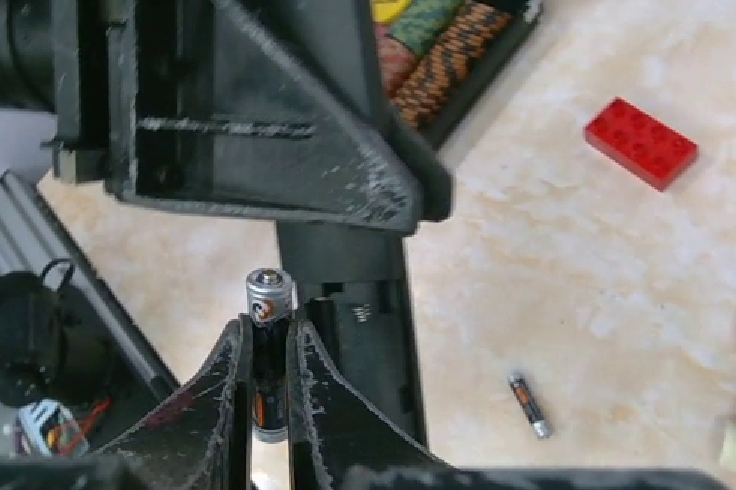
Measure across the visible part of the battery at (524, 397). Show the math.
Real size ≈ 4.4 cm
Edge pixels: (512, 373), (546, 438)
Size in pixels = √((546 − 512)² + (438 − 373)²) = 73 px
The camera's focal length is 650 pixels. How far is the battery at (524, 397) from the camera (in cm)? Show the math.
Depth = focal length × real size ÷ size in pixels = 650 × 4.4 ÷ 73 = 39.2 cm
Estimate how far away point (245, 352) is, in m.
0.120
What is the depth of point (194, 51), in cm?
18.1
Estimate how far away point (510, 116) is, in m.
0.495
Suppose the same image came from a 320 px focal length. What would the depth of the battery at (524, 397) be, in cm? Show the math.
Depth = focal length × real size ÷ size in pixels = 320 × 4.4 ÷ 73 = 19.3 cm
